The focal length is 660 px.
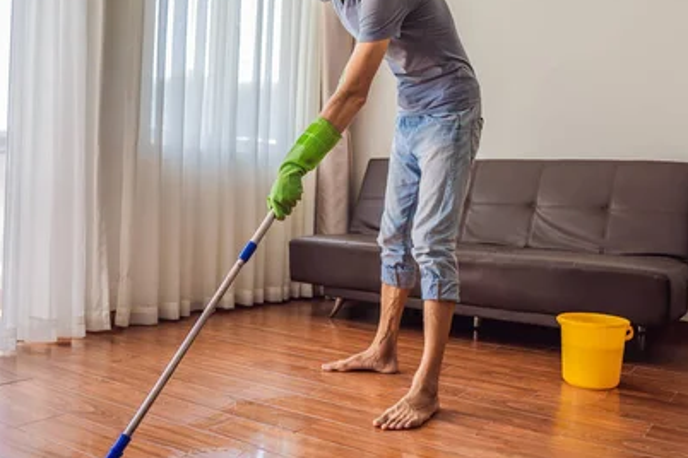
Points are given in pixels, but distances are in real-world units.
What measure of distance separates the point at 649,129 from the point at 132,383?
2.44 metres

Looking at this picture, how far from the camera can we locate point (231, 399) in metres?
1.77

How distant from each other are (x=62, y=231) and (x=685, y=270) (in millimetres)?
2271

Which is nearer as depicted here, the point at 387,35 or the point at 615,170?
the point at 387,35

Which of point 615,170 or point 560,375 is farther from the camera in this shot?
point 615,170

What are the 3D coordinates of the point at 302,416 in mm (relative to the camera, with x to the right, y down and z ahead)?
(-101, 456, 1638)

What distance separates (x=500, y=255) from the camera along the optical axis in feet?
8.34

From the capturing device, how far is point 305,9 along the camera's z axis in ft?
11.2

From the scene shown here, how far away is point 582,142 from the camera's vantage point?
3144mm

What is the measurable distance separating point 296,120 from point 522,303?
1559 mm

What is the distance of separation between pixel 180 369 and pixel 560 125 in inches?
85.0

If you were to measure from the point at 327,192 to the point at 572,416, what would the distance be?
6.84 feet

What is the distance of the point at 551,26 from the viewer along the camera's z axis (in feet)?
10.5

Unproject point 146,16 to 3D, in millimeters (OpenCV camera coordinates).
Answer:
(-776, -839, 2608)

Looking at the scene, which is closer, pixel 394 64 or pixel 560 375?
pixel 394 64

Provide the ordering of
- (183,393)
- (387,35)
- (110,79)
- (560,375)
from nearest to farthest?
(387,35) < (183,393) < (560,375) < (110,79)

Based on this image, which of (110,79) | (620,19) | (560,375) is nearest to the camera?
(560,375)

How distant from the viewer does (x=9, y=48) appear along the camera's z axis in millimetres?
2152

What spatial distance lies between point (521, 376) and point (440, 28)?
1.12 meters

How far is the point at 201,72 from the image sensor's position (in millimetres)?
2849

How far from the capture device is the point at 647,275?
7.29 ft

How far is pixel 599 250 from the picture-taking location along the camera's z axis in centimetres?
278

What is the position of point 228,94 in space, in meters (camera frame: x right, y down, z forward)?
(-0.52, -0.61, 3.00)
